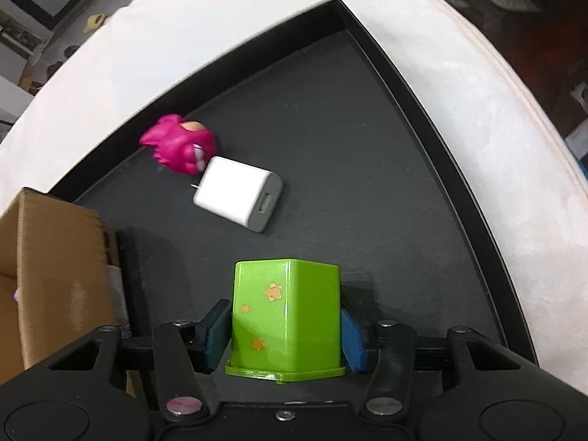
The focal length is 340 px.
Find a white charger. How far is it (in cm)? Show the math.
Position in the image: (243, 194)
Edges: (226, 218), (250, 165)
Size in pixels = √((250 - 226)² + (218 - 165)²) = 58 px
Physical size ≈ 3.6 cm
Distance = focal length · physical size / size in pixels = 340 · 3.6 / 58 = 21.1 cm
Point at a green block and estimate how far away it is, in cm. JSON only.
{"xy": [286, 304], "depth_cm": 12.4}
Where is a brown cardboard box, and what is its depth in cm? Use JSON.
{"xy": [46, 249], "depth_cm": 18.8}
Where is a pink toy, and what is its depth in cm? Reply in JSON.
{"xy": [183, 144], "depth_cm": 22.0}
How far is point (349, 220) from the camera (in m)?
0.20
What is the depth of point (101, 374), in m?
0.06
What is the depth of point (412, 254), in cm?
17.7
